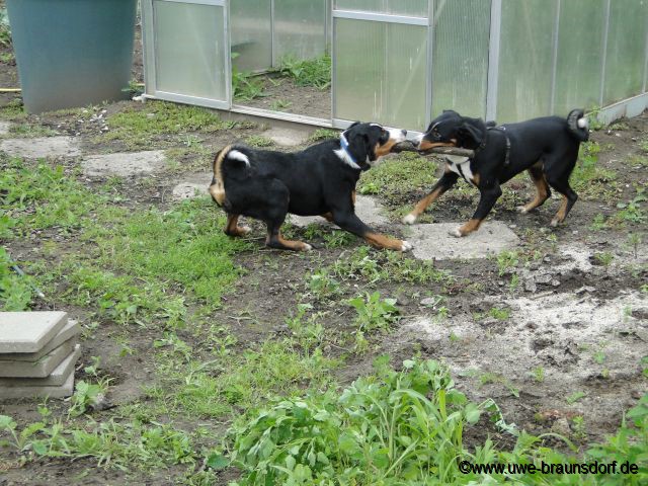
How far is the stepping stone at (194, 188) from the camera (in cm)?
924.2
